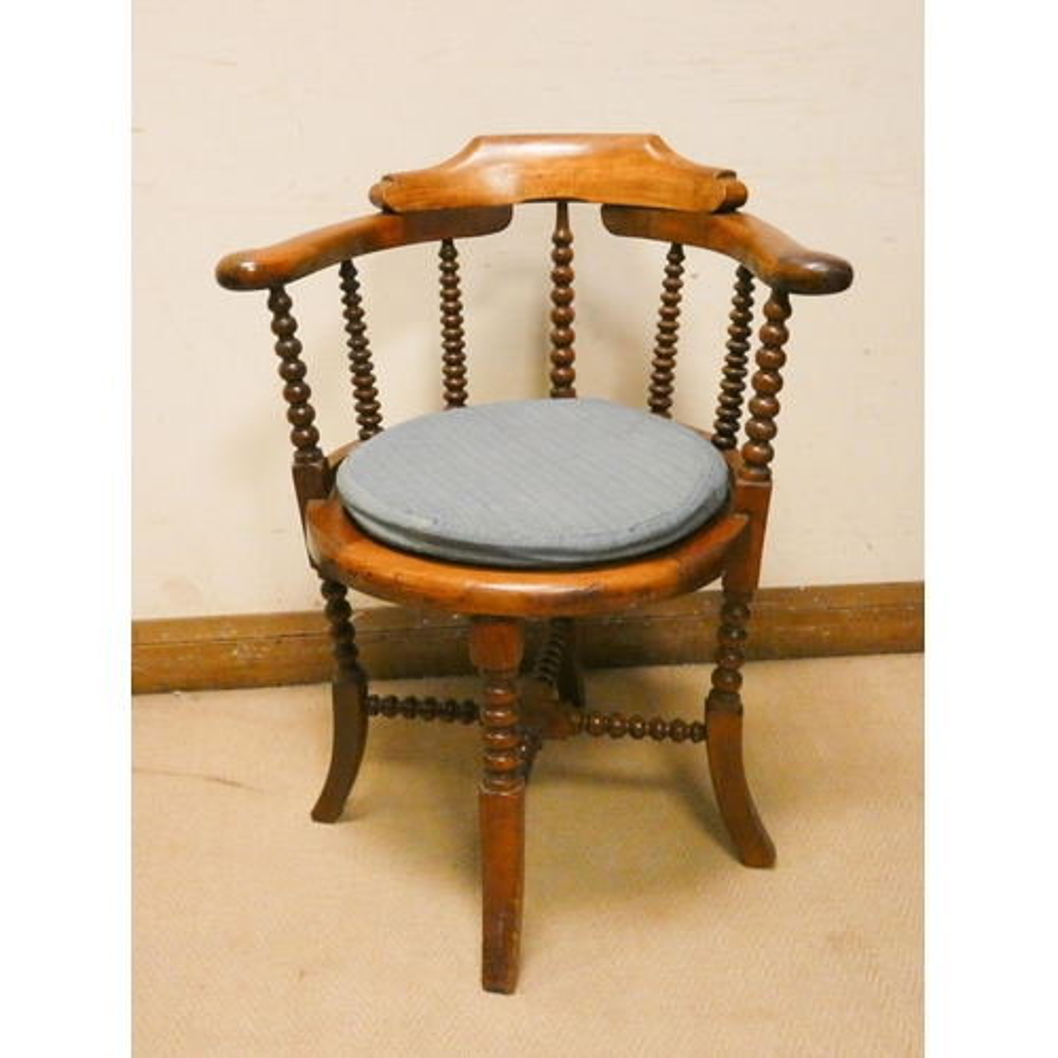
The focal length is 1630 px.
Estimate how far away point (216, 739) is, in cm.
208.0
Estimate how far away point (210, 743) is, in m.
2.071
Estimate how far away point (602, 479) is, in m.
1.578
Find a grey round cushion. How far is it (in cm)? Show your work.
Position in the image: (532, 483)
Endpoints: (337, 483), (726, 479)
Apparent size = √((726 - 337)² + (483 - 479)²) = 389 px
True size ≈ 37.7 cm
Depth = focal length × true size / apparent size = 1630 × 37.7 / 389 = 158.0 cm
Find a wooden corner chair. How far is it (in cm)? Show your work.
Position in the image: (540, 472)
Endpoints: (502, 987), (566, 136)
Apparent size = √((566 - 502)² + (987 - 136)²) = 853 px
True size ≈ 84.6 cm
Depth = focal length × true size / apparent size = 1630 × 84.6 / 853 = 161.7 cm
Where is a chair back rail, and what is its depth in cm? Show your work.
Position in the image: (561, 176)
Endpoints: (371, 189), (735, 176)
Apparent size = √((735 - 371)² + (189 - 176)²) = 364 px
True size ≈ 40.0 cm
Depth = focal length × true size / apparent size = 1630 × 40.0 / 364 = 179.1 cm
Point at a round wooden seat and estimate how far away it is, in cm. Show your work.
Position in the image: (517, 587)
Endpoints: (314, 561), (728, 566)
Apparent size = √((728 - 314)² + (566 - 561)²) = 414 px
True size ≈ 38.4 cm
Depth = focal length × true size / apparent size = 1630 × 38.4 / 414 = 151.2 cm
